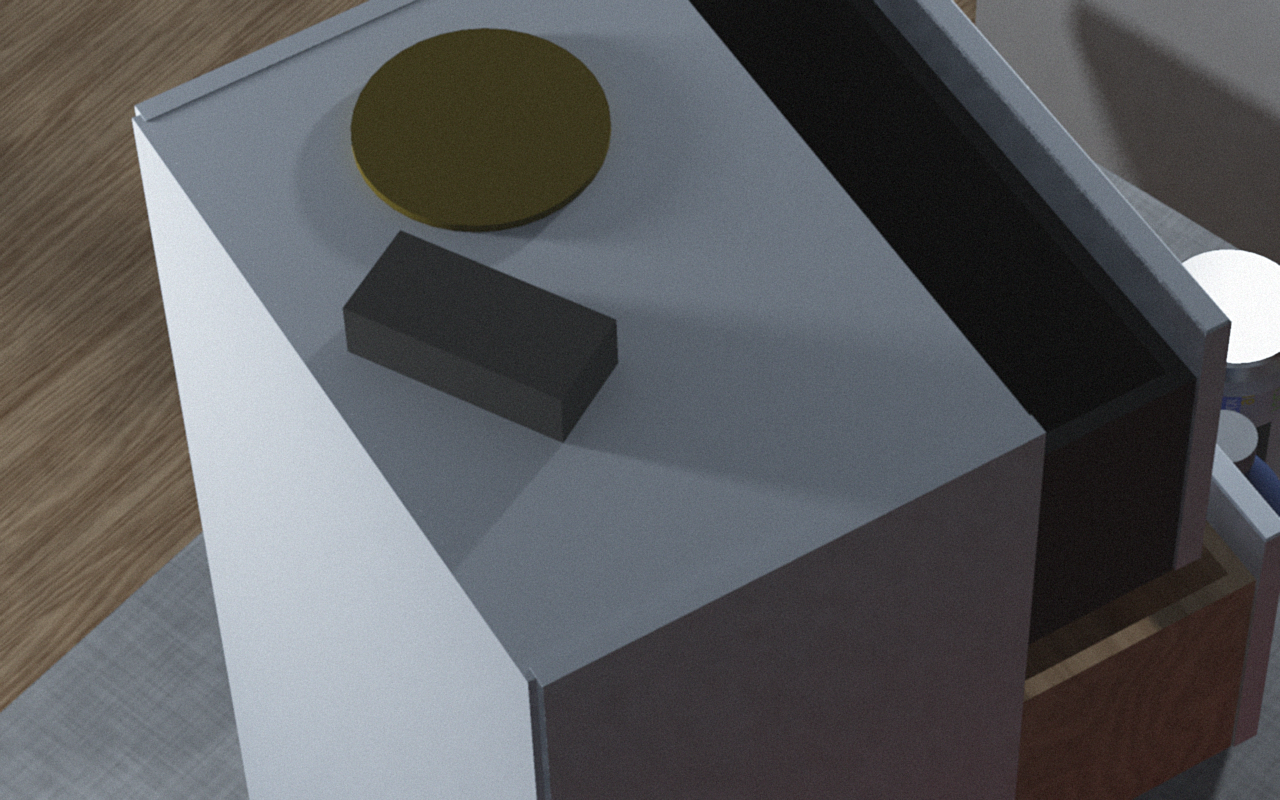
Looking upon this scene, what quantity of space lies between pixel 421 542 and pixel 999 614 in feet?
0.765

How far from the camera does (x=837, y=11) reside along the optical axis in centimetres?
178.8

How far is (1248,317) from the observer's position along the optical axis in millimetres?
2086

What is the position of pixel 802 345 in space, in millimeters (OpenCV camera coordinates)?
(59, -20, 1616)

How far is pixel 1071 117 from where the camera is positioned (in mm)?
2625

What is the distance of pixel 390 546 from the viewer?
1619 millimetres

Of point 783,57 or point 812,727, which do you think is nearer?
point 812,727

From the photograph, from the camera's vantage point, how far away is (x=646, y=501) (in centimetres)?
157.5

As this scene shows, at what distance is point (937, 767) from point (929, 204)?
0.231m

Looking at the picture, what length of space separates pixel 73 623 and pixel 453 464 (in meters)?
1.538

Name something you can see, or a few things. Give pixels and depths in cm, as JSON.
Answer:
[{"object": "coaster", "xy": [480, 130], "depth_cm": 167.6}]

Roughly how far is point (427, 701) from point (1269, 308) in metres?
0.583

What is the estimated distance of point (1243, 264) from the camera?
2.106 metres

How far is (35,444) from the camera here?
3.179 metres

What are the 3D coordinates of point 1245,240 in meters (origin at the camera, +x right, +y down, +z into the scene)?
(0.353, -0.093, 2.585)

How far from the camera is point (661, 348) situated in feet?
5.302

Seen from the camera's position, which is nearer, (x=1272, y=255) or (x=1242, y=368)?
(x=1242, y=368)

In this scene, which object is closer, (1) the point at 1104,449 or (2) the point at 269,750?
(1) the point at 1104,449
